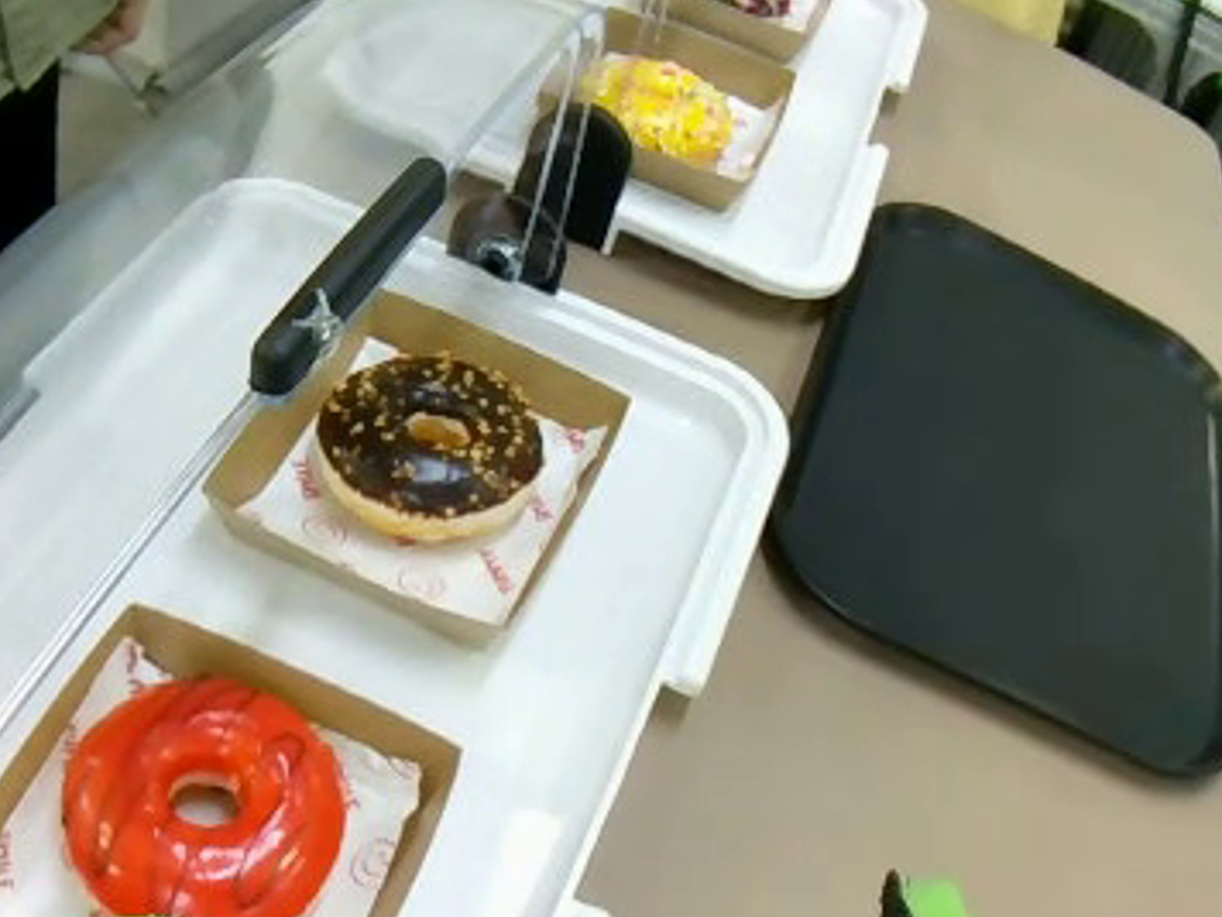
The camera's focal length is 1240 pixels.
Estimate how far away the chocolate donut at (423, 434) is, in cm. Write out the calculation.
True size ≈ 9.4 cm
Edge pixels: (317, 448), (540, 448)
Size in the image = 540 - 317 = 223 px
Distance = focal length · true size / size in the image = 1240 · 9.4 / 223 = 52.3 cm
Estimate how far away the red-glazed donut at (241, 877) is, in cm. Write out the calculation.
True size ≈ 9.5 cm
Edge pixels: (69, 758), (333, 857)
Size in the image = √((333 - 69)² + (857 - 758)²) = 282 px
Distance = focal length · true size / size in the image = 1240 · 9.5 / 282 = 41.8 cm
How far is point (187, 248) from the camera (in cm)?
36.8
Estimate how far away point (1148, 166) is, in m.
0.834
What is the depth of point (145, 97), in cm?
203.1
